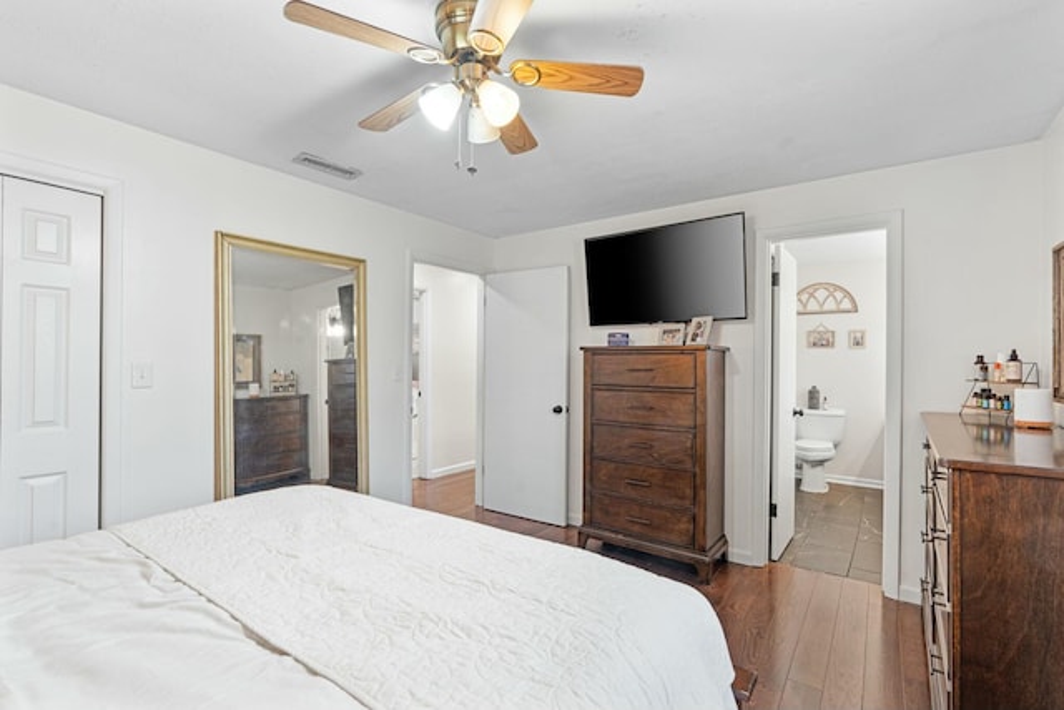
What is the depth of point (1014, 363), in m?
2.205
